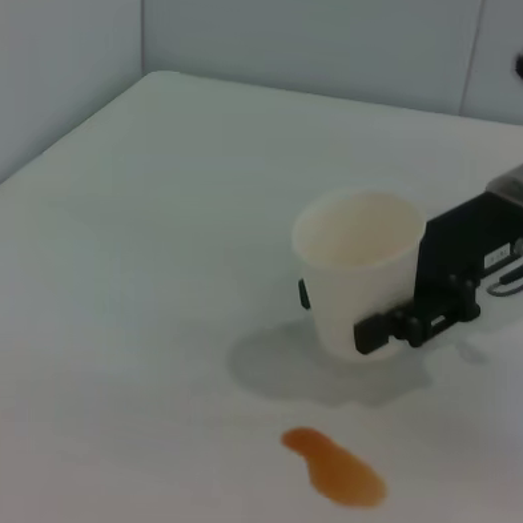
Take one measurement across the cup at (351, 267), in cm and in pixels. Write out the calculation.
Physical span ≈ 10.5 cm
Edge pixels: (337, 356), (365, 189)
Span in pixels = √((365 - 337)² + (356 - 189)²) = 169 px
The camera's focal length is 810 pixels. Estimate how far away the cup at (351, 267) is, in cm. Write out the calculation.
Depth = focal length · physical span / span in pixels = 810 · 10.5 / 169 = 50.3 cm
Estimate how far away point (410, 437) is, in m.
0.470
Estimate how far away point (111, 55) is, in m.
0.920
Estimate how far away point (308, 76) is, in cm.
95.7
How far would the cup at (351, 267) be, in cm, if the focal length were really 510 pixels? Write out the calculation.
Depth = focal length · physical span / span in pixels = 510 · 10.5 / 169 = 31.7 cm
